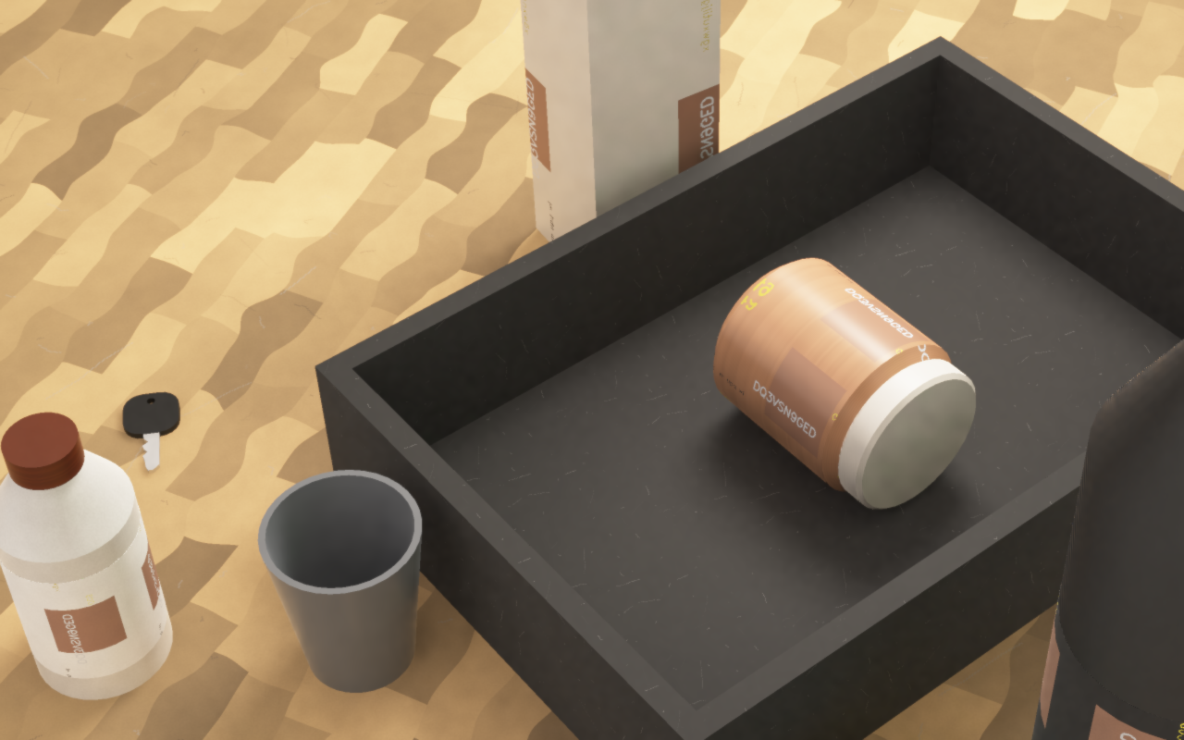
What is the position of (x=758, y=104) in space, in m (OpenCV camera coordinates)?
(0.093, -0.147, 1.170)

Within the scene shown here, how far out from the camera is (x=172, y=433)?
100.5cm

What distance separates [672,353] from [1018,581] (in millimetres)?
226

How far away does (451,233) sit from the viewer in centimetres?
110.1

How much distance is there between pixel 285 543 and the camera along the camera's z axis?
87.5cm

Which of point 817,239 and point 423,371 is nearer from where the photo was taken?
point 423,371

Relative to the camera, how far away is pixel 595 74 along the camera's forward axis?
0.97 metres

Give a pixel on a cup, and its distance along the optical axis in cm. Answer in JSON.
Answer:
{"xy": [344, 551], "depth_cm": 90.0}

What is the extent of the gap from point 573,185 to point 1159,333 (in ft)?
0.97

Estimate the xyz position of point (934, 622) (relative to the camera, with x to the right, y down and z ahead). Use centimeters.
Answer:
(13.8, 10.2, 84.7)

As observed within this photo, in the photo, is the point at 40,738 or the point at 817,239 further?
the point at 817,239

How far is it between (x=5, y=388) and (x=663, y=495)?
13.01 inches

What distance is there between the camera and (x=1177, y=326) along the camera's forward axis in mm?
1019

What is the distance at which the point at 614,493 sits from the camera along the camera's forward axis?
3.160ft

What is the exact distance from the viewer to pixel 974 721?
34.27 inches

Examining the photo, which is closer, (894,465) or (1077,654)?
(1077,654)

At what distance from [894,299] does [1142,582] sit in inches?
16.34

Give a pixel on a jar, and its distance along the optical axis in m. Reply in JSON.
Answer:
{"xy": [844, 383], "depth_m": 0.908}

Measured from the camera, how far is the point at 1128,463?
25.18 inches
